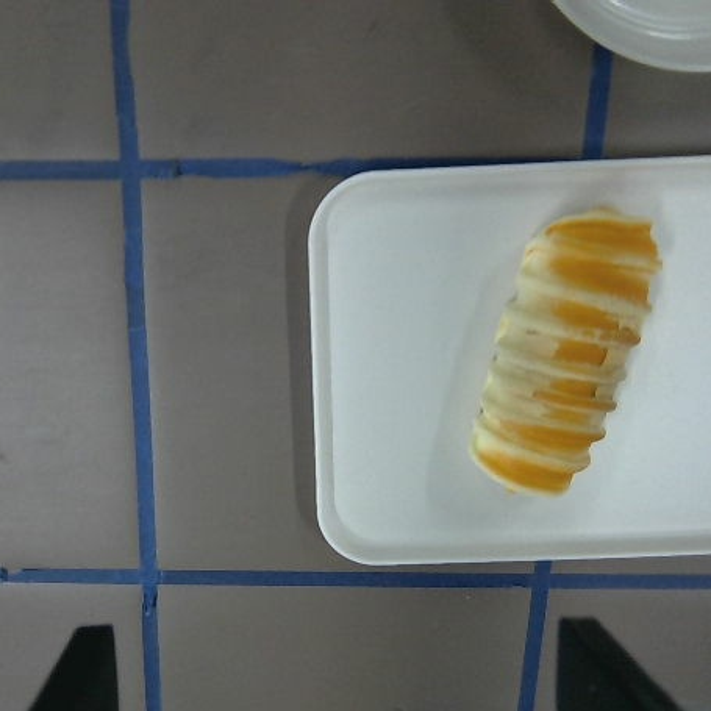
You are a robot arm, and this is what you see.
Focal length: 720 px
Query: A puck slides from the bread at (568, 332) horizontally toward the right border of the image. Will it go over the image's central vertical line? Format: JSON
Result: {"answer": "no"}
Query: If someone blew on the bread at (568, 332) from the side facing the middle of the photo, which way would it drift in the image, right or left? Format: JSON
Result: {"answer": "right"}
